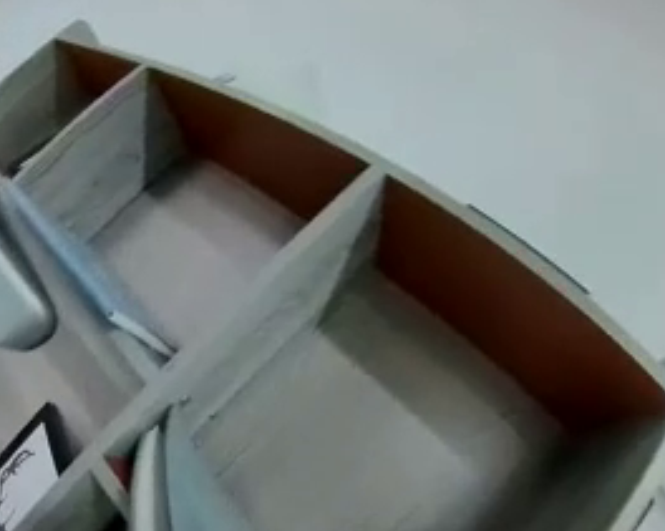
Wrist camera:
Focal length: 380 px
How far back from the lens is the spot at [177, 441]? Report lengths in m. 0.212 meters
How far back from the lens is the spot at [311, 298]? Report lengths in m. 0.302 meters
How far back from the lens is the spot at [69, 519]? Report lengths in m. 0.180 meters
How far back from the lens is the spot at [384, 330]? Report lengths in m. 0.357 meters
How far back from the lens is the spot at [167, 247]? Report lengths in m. 0.421 meters
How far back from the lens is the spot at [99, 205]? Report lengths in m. 0.425 meters
